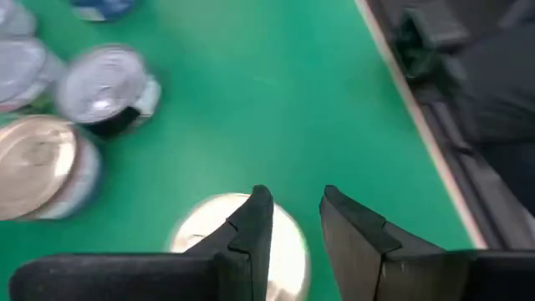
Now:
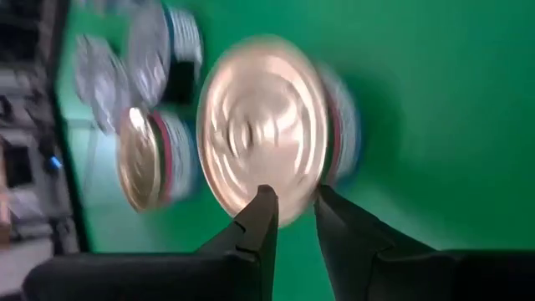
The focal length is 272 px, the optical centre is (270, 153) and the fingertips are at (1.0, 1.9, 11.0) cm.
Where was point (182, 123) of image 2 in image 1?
[98, 154]
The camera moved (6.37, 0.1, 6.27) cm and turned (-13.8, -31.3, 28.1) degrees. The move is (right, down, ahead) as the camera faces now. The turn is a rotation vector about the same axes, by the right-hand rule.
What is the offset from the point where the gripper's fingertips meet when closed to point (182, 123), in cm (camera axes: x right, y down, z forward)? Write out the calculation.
Same point in image 1: (98, 154)
Lens distortion: small
Without the rotation = (98, 154) rotated by (13.8, 31.3, -28.1) degrees = (263, 130)
Parallax in x = 263 - 182 = 81 px
Pixels from centre = 263 - 270 = -7 px
Depth = (focal length * move right - pixels from centre * move ahead) / parallax = (272 * 6.37 - (-7) * 6.27) / 81 = (1732.64 - (-43.89)) / 81 = 1776.53 / 81 = 21.9 cm
Right of the camera = (x - centre x) * depth / focal length = (182 - 270) * 21.9 / 272 = -7.1 cm
Down from the camera = (y - centre y) * depth / focal length = (123 - 153) * 21.9 / 272 = -2.4 cm
Offset = (right, down, depth) - fingertips = (-7.1, -2.4, 21.9) - (1.0, 1.9, 11.0) = (-8.1, -4.3, 10.9) cm
If I closed now, would that point be between the fingertips? no
